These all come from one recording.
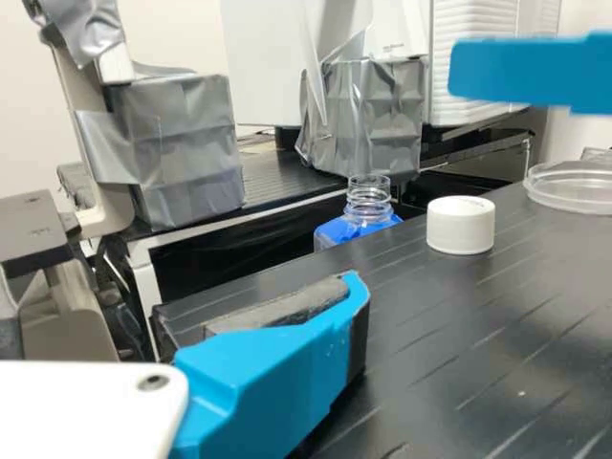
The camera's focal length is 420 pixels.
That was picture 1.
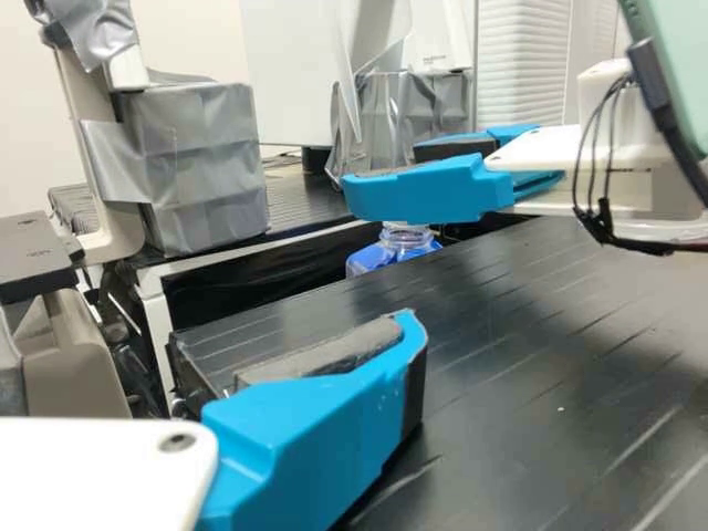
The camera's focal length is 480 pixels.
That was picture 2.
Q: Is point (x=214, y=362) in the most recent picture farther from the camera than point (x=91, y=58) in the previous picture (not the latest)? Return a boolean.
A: false
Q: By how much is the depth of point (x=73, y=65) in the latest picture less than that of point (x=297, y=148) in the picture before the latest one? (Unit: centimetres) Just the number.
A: 24.0
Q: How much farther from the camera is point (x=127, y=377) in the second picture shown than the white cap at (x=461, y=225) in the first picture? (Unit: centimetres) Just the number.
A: 17.1
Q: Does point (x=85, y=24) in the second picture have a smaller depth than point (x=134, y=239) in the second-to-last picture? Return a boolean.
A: true
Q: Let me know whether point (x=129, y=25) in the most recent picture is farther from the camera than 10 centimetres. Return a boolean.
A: true
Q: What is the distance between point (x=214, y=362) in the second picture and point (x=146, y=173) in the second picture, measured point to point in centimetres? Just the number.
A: 17.3
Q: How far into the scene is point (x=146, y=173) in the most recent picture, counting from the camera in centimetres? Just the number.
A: 32.3
